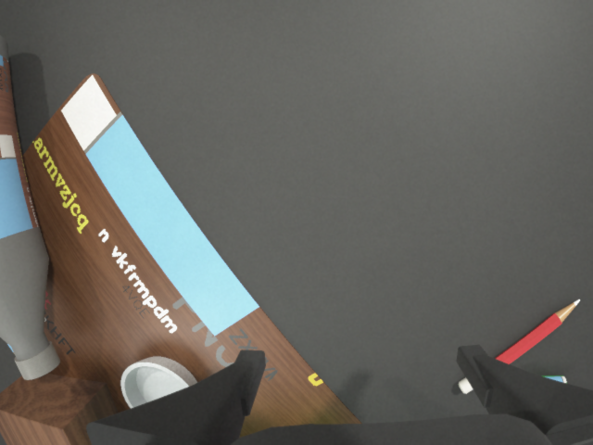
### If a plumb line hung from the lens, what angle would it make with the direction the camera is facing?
approximately 13°

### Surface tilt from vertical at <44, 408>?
approximately 0°

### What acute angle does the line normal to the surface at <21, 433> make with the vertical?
approximately 0°

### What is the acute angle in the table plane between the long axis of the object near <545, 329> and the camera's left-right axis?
approximately 39°

